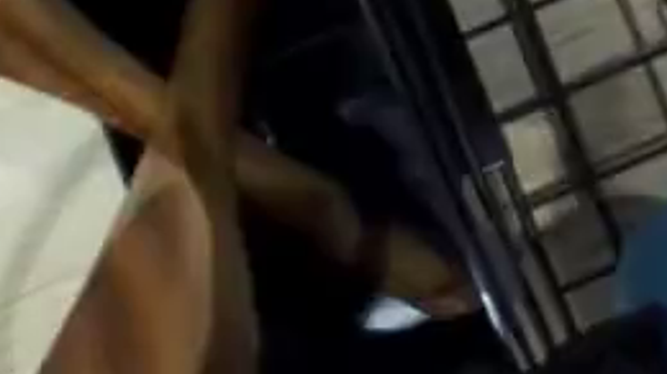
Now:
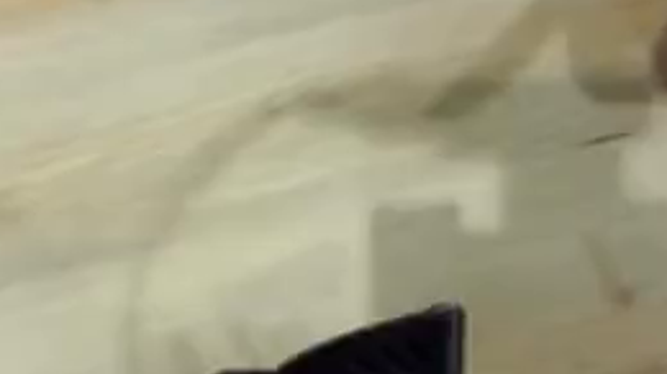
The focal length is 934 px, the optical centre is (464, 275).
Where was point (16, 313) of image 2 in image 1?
out of view
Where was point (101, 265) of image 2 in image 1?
out of view
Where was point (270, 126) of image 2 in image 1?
out of view
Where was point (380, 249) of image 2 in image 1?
out of view
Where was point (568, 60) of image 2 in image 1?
hidden
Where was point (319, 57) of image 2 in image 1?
out of view
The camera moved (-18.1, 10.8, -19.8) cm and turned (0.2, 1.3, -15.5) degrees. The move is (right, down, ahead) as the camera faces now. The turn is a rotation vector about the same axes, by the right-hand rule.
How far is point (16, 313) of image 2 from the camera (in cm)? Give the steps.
Same point in image 1: out of view, so can't triangulate
Estimated depth ≈ 48.2 cm
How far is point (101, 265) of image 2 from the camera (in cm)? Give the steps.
Same point in image 1: out of view, so can't triangulate
Estimated depth ≈ 48.3 cm
